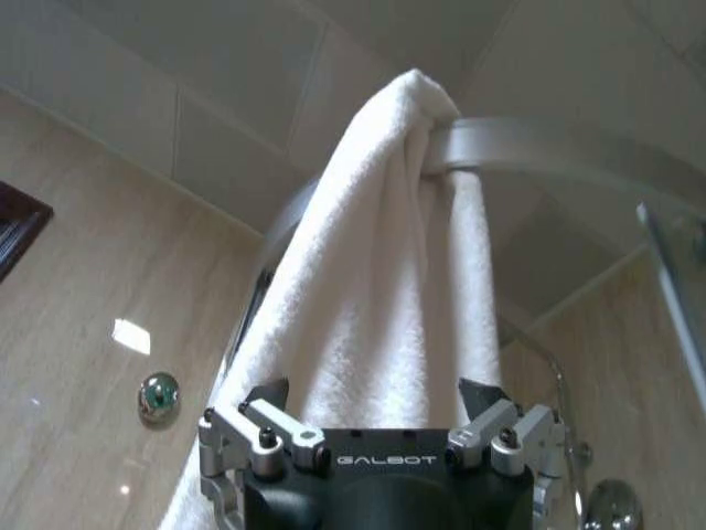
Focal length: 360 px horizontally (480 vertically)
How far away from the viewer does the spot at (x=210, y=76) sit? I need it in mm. 883 mm
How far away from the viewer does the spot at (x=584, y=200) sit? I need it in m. 0.884 m
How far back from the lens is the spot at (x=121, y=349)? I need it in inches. 34.3 in
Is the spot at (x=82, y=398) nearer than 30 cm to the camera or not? no
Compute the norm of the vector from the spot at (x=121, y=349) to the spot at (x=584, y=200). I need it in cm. 116.7 cm
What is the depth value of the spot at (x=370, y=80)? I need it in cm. 82.4 cm
